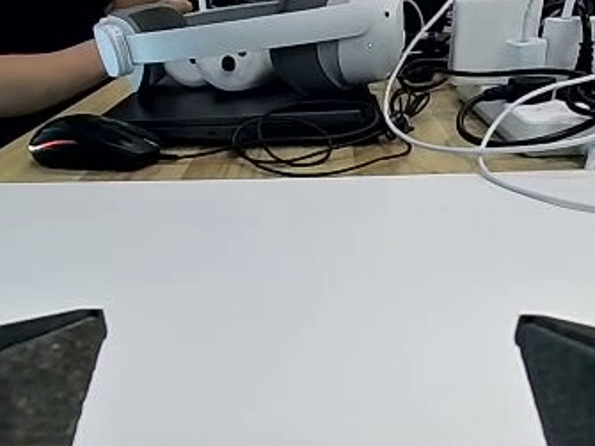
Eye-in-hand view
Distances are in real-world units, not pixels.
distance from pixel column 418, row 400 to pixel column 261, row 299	0.104 meters.
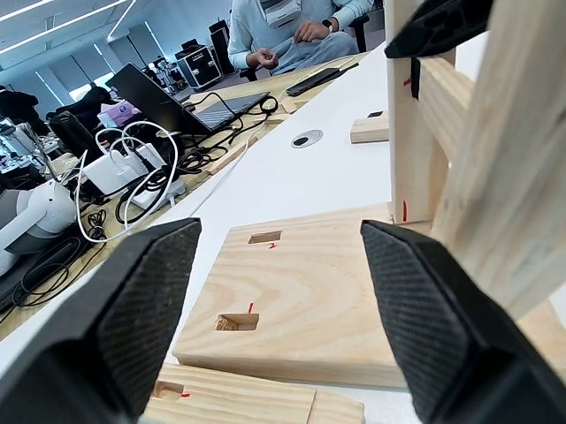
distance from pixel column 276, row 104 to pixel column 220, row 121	0.177 meters.
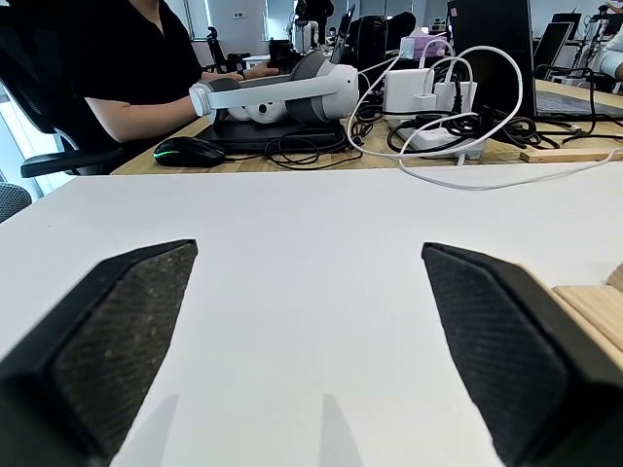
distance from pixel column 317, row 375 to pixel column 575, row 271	0.209 meters.
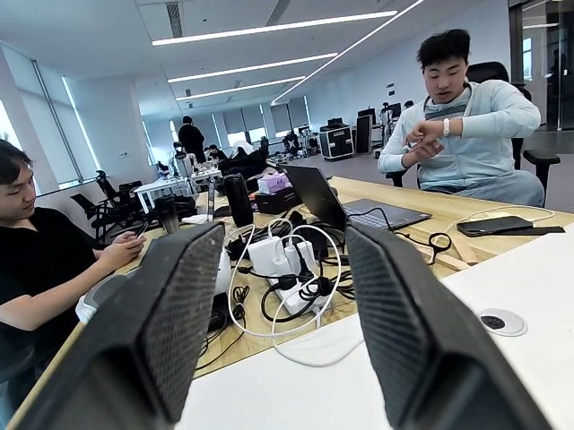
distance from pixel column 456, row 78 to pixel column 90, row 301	1.411 meters.
